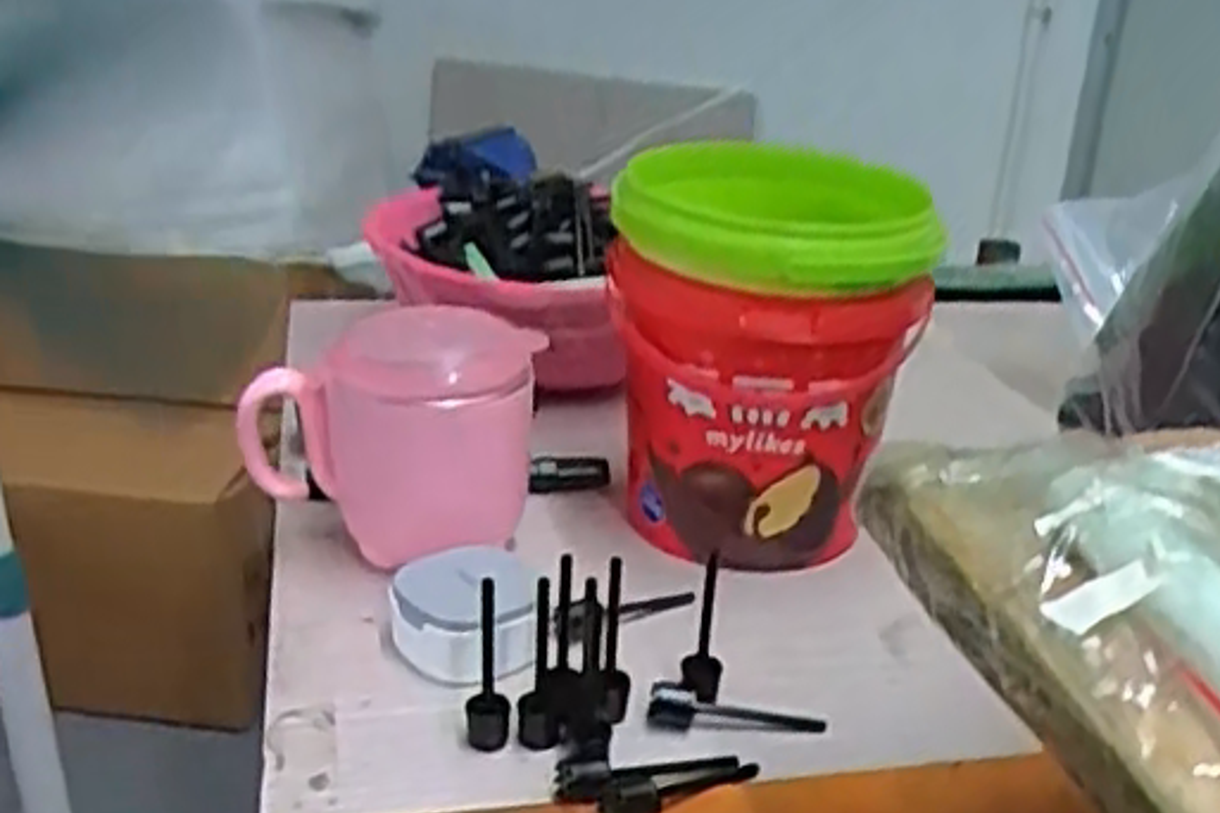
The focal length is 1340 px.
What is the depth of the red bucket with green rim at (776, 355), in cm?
58.4
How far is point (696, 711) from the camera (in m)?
0.472
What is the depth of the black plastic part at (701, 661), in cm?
47.7
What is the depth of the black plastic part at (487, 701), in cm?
44.7
